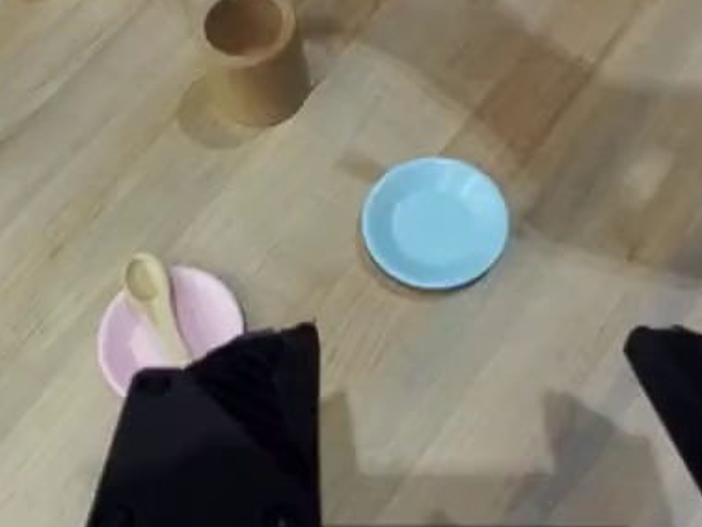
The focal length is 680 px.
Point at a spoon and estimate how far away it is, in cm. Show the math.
Location: (157, 300)
Edges: (138, 253), (164, 348)
Size in the image = sqrt((164 - 138)^2 + (348 - 253)^2) = 98 px
Real size ≈ 5.5 cm
Distance = focal length * real size / size in the image = 680 * 5.5 / 98 = 38.2 cm
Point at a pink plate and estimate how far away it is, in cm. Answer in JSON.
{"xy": [120, 337], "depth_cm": 36.9}
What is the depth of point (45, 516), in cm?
34.6
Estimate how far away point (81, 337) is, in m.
0.378
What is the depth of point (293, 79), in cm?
39.2
